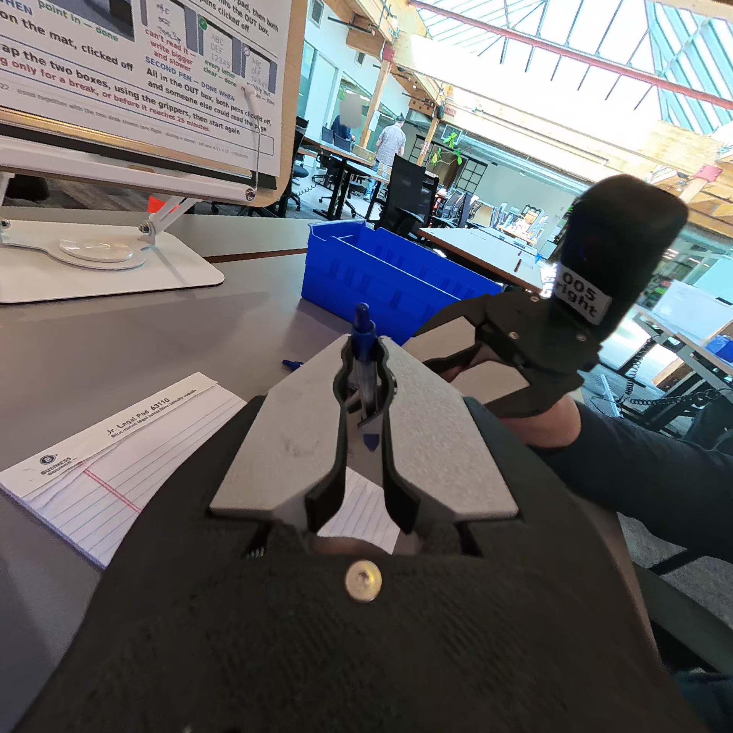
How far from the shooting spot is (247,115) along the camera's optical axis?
0.31 meters

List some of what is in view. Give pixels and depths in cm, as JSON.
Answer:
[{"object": "instruction board", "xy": [139, 59], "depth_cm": 22.9}, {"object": "blue bin", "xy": [376, 273], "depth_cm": 38.9}]

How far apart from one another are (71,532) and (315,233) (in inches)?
14.97

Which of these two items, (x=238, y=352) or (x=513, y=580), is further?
(x=238, y=352)

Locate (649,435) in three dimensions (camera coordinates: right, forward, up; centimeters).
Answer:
(28.9, 31.4, -7.0)

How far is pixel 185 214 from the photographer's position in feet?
1.79

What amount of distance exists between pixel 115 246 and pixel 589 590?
0.48 meters

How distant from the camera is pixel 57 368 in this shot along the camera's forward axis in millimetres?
223

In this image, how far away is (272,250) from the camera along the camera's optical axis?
56.3 centimetres

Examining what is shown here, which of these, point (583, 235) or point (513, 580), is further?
point (583, 235)

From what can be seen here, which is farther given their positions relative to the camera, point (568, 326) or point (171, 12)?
point (171, 12)

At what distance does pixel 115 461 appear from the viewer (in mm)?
186

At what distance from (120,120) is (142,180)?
41mm

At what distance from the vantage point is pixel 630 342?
4621 millimetres

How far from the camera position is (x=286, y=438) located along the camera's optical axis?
0.08m

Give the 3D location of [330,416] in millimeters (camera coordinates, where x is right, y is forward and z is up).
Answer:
(-10, 87, -14)

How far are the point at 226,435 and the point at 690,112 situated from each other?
26.954ft

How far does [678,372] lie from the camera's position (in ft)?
11.34
